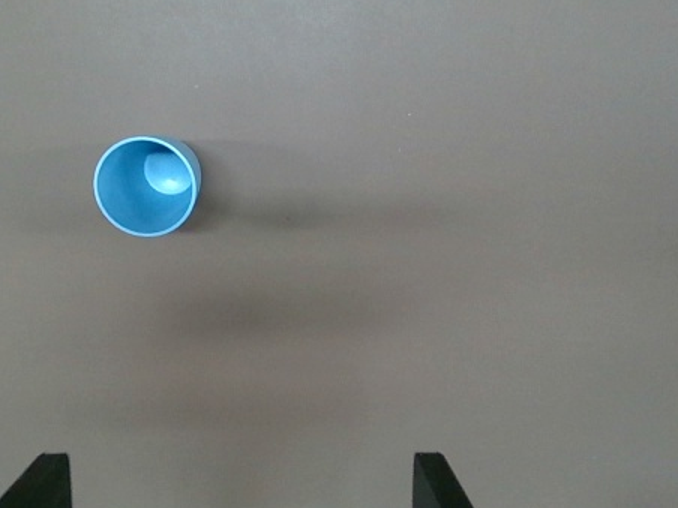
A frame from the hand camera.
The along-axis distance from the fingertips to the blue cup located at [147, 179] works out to 38.6 cm.
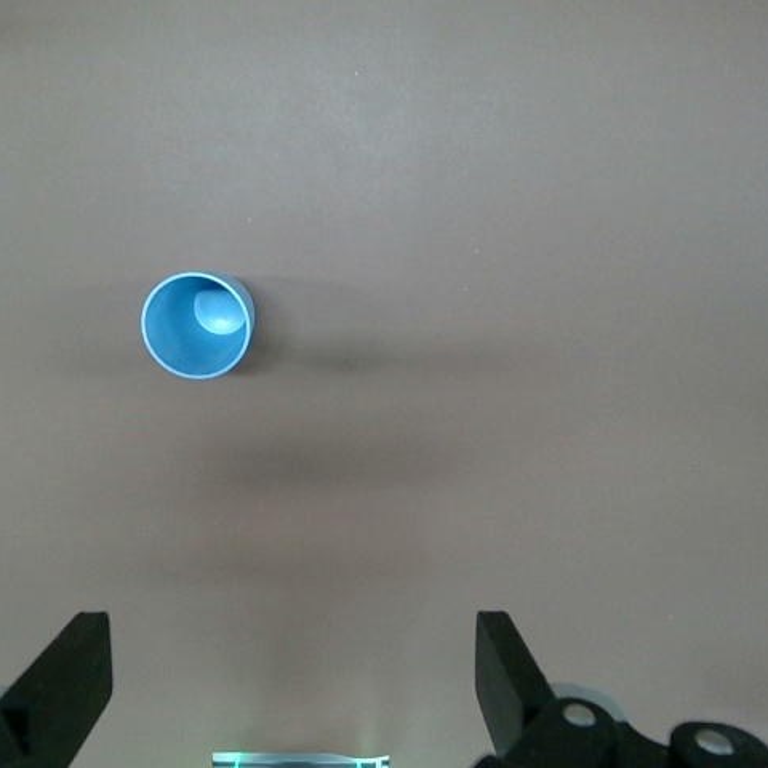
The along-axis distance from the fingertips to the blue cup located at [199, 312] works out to 38.6 cm.
